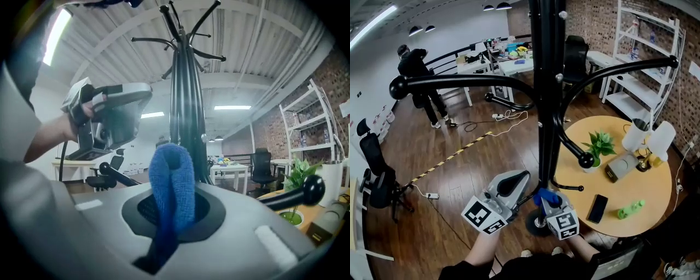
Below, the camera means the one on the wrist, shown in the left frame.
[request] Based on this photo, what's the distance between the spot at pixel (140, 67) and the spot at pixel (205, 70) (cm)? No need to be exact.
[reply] Roughly 161 centimeters.
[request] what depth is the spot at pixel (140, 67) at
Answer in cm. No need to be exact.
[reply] Roughly 156 centimeters.
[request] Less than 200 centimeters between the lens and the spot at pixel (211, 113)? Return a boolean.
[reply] False
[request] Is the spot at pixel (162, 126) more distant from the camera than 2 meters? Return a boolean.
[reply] True
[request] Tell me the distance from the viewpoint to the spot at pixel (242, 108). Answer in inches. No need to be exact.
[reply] Roughly 84 inches.
